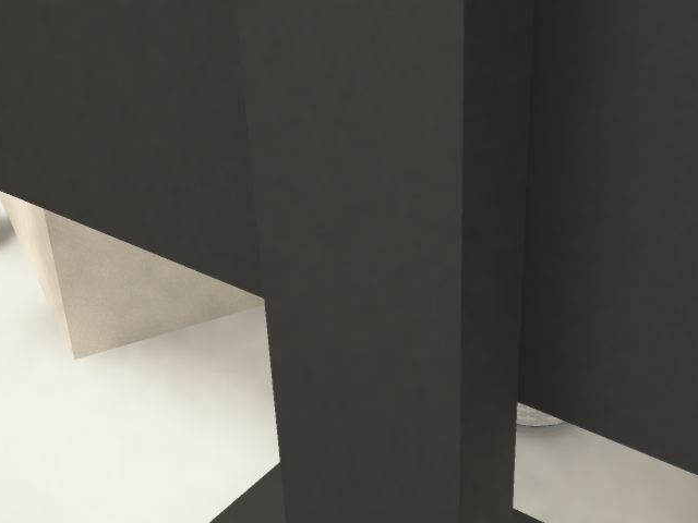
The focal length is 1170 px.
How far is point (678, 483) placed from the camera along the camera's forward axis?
45.2cm

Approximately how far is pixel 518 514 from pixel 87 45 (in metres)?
0.229

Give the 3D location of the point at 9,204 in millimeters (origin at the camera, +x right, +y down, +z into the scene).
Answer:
(-183, -31, 630)

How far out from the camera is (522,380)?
27.5cm

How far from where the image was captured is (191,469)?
0.471 meters

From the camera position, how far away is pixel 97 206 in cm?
35.1

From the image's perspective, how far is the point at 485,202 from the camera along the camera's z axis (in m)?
0.234

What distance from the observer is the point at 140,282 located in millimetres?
533

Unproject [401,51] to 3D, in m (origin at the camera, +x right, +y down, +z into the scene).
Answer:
(0.010, -0.039, 0.218)

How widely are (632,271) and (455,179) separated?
0.045m

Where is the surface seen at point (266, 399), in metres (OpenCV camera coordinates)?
(-0.036, 0.060, 0.507)

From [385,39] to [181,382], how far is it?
32.5 cm

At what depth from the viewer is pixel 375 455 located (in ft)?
0.913

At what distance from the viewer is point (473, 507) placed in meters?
0.274

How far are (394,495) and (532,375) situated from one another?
0.044m

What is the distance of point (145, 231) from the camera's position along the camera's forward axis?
34.2 centimetres
